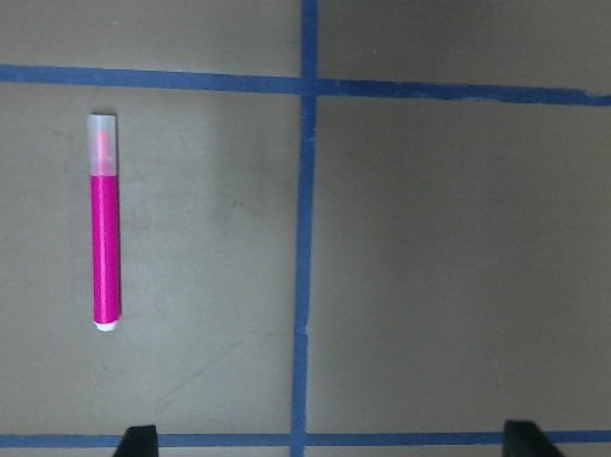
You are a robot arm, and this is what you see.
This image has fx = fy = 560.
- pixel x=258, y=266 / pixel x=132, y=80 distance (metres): 0.138
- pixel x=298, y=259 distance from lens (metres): 0.368
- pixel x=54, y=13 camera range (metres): 0.321
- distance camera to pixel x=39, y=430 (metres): 0.374
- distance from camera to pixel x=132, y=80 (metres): 0.333
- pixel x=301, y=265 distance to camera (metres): 0.369
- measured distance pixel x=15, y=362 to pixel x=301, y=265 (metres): 0.198
